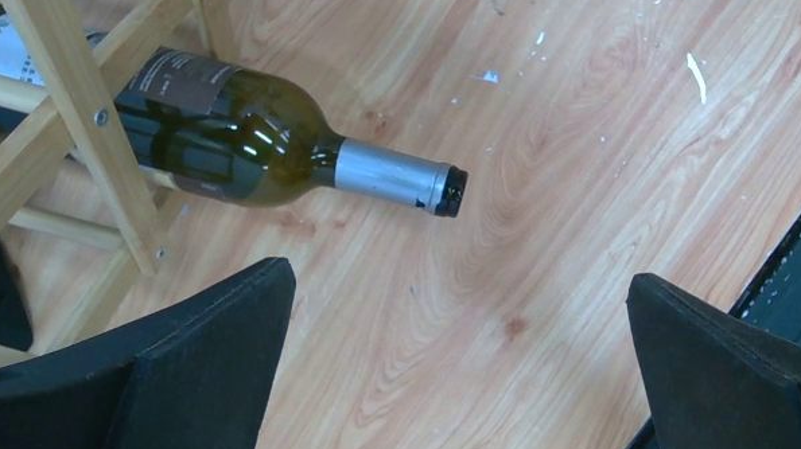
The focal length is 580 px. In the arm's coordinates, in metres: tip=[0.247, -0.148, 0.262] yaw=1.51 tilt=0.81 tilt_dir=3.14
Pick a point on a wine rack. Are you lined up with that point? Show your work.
Wine rack: pixel (53, 78)
Where the gripper would land if lowered straight down: (487, 209)
Offset right in the picture ~ -0.158 m
Offset up in the picture ~ 0.060 m
Picture right, in the arm's axes = (cos(yaw), sin(yaw)) = (cos(1.51), sin(1.51)) = (0.061, 0.998)
Picture up, in the arm's axes = (-sin(yaw), cos(yaw)) = (-0.998, 0.061)
Move = offset right * picture right + offset up * picture up = -0.158 * (0.061, 0.998) + 0.060 * (-0.998, 0.061) = (-0.070, -0.154) m
Goal = tip + move = (0.247, -0.148) + (-0.070, -0.154) = (0.177, -0.302) m
Distance to move = sqrt((-0.070)**2 + (-0.154)**2) = 0.169 m
Lined up (within 0.02 m)? 0.169 >= 0.02, so no
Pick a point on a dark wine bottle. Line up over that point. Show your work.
Dark wine bottle: pixel (233, 132)
Where the gripper would land if lowered straight down: (487, 209)
Offset right in the picture ~ -0.124 m
Offset up in the picture ~ 0.045 m
Picture right, in the arm's axes = (cos(yaw), sin(yaw)) = (cos(1.51), sin(1.51)) = (0.061, 0.998)
Picture up, in the arm's axes = (-sin(yaw), cos(yaw)) = (-0.998, 0.061)
Move = offset right * picture right + offset up * picture up = -0.124 * (0.061, 0.998) + 0.045 * (-0.998, 0.061) = (-0.052, -0.121) m
Goal = tip + move = (0.247, -0.148) + (-0.052, -0.121) = (0.195, -0.269) m
Distance to move = sqrt((-0.052)**2 + (-0.121)**2) = 0.132 m
Lined up to begin with (within 0.02 m)? 0.132 >= 0.02, so no
